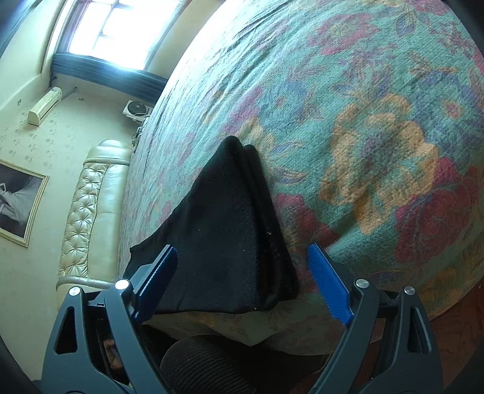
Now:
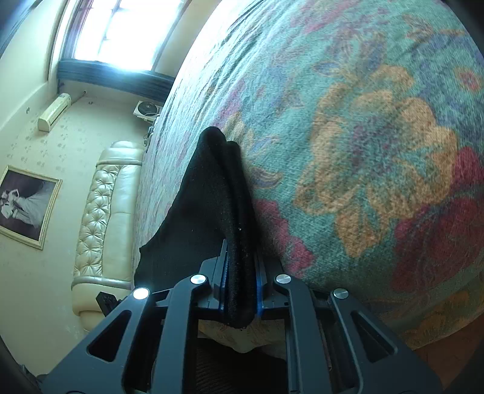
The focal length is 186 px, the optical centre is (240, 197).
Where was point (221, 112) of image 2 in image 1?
[235, 116]
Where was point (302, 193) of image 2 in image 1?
[326, 188]
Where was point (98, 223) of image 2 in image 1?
[84, 222]
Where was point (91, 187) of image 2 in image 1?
[78, 185]
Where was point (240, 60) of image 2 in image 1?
[253, 68]
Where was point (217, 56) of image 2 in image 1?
[223, 61]
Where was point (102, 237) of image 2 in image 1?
[87, 236]
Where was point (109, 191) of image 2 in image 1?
[95, 190]
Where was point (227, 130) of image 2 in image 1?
[242, 133]
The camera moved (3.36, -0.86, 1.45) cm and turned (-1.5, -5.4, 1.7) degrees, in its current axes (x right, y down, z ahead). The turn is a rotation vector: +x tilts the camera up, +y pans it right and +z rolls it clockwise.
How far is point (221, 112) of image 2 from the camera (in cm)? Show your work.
In image 1: (235, 116)
Lens distortion: too large to triangulate
Estimated depth ≈ 20.9 cm
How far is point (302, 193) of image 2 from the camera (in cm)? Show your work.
In image 1: (326, 188)
Lens distortion: too large to triangulate
Estimated depth ≈ 9.3 cm
